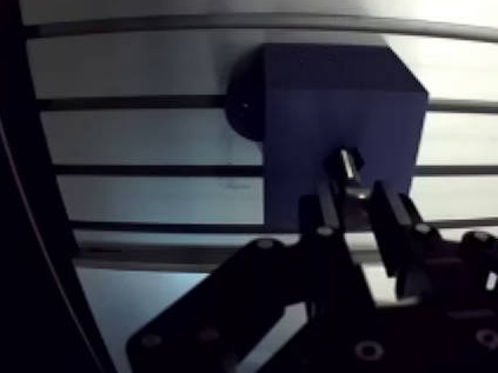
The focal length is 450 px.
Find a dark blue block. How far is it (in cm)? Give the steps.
Pixel: (346, 97)
Endpoints: (265, 137), (419, 136)
Span in pixels = sqrt((419 - 265)**2 + (137 - 136)**2) = 154 px
Physical span ~ 7.3 cm
Depth = focal length * physical span / span in pixels = 450 * 7.3 / 154 = 21.3 cm
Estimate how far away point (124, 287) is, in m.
0.339
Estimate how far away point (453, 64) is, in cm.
26.3
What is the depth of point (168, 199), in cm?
30.9
